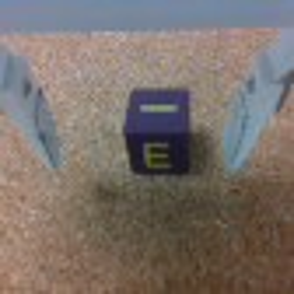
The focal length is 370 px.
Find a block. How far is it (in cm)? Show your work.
Location: (155, 124)
Edges: (155, 89), (155, 173)
Size in the image = 173 − 89 = 84 px
True size ≈ 4.8 cm
Depth = focal length × true size ÷ size in the image = 370 × 4.8 ÷ 84 = 21.1 cm
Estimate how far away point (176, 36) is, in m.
0.31
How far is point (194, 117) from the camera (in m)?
0.25
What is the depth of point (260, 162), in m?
0.22
